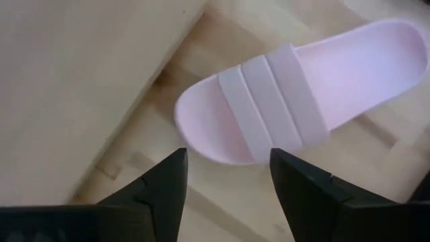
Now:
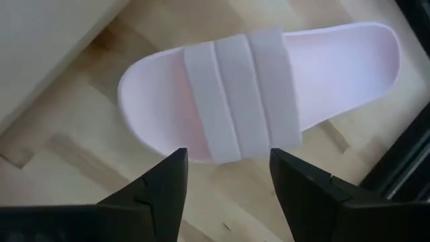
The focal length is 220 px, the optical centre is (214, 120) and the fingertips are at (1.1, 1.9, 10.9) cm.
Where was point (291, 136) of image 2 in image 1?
[320, 135]
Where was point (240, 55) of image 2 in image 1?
[262, 71]
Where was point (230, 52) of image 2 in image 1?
[253, 70]
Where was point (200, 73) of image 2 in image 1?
[234, 89]
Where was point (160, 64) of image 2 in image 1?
[202, 89]
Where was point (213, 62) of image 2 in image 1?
[242, 81]
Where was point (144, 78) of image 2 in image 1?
[193, 102]
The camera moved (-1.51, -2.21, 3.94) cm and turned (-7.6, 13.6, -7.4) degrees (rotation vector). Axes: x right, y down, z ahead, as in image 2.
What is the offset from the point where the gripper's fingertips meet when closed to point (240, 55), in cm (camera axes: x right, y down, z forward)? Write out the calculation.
Match in image 1: (262, 71)
Lens distortion: small
Without the rotation = (262, 71) rotated by (7.6, -13.6, 7.4) degrees = (218, 44)
Shift in x = 218 - 240 = -22 px
Pixels from centre = 218 - 214 = 4 px
Depth = (focal length · move right - pixels from centre · move ahead) / shift = (220 · (-1.51) - 4 · 3.94) / (-22) = (-332.2 - 15.76) / (-22) = -347.96 / (-22) = 15.8 cm
Right of the camera = (x - centre x) · depth / focal length = (240 - 214) · 15.8 / 220 = 1.9 cm
Down from the camera = (y - centre y) · depth / focal length = (55 - 120) · 15.8 / 220 = -4.7 cm
Offset = (right, down, depth) - fingertips = (1.9, -4.7, 15.8) - (1.1, 1.9, 10.9) = (0.8, -6.6, 4.9) cm
Is that point where the fingertips would close? no
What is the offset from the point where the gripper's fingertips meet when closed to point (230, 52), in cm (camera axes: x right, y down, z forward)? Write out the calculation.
Match in image 1: (253, 70)
Lens distortion: small
Without the rotation = (253, 70) rotated by (7.6, -13.6, 7.4) degrees = (209, 42)
Shift in x = 209 - 230 = -21 px
Pixels from centre = 209 - 214 = -5 px
Depth = (focal length · move right - pixels from centre · move ahead) / shift = (220 · (-1.51) - (-5) · 3.94) / (-21) = (-332.2 - (-19.7)) / (-21) = -312.5 / (-21) = 14.9 cm
Right of the camera = (x - centre x) · depth / focal length = (230 - 214) · 14.9 / 220 = 1.1 cm
Down from the camera = (y - centre y) · depth / focal length = (52 - 120) · 14.9 / 220 = -4.6 cm
Offset = (right, down, depth) - fingertips = (1.1, -4.6, 14.9) - (1.1, 1.9, 10.9) = (0.0, -6.5, 4.0) cm
Is that point where the fingertips would close? no
